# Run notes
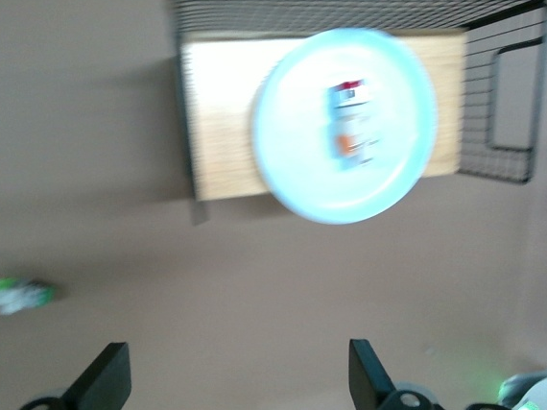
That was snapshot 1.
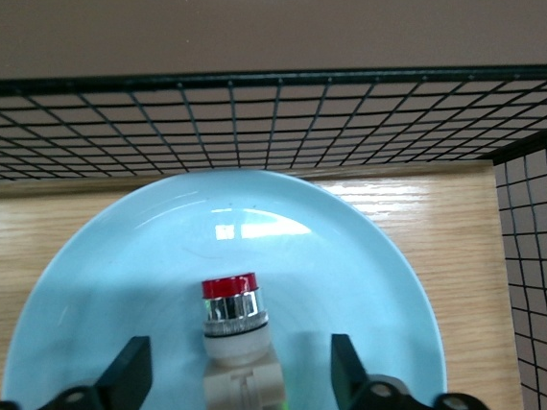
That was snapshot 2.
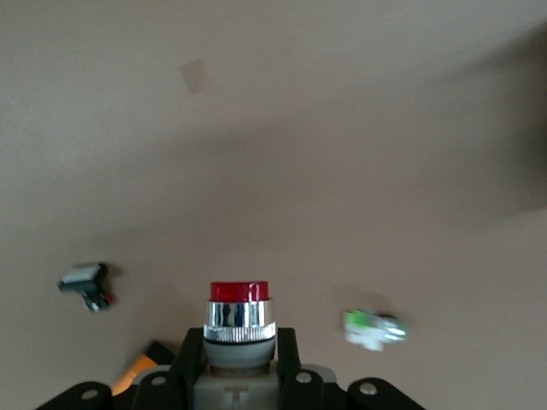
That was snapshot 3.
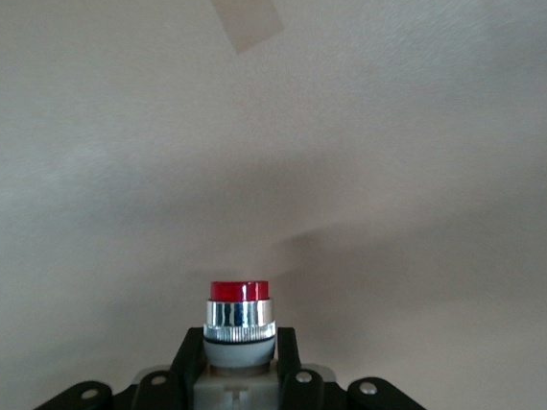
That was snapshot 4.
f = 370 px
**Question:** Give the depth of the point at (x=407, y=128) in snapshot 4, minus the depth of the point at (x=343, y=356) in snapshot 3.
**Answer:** -0.315 meters

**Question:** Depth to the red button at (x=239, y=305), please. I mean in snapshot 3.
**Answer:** Approximately 0.139 meters

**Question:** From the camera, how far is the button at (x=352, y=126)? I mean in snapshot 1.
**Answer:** Approximately 0.357 meters

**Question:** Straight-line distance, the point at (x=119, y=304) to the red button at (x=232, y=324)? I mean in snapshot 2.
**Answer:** Approximately 0.058 meters

